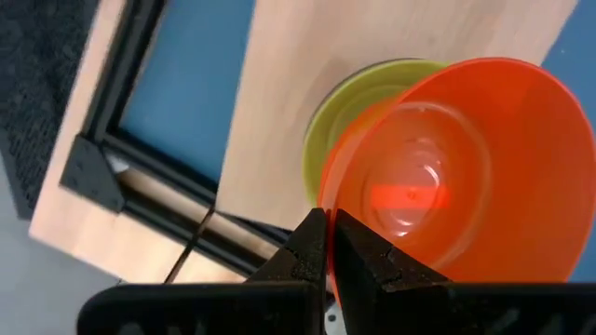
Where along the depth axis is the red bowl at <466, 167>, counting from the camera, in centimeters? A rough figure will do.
15 cm

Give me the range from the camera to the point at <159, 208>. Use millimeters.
299 mm

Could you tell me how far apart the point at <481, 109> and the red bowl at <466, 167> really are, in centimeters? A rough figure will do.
3 cm

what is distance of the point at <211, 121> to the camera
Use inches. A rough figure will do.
11 in

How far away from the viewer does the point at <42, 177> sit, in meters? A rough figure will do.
0.60 m

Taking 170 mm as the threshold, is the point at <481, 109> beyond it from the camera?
no

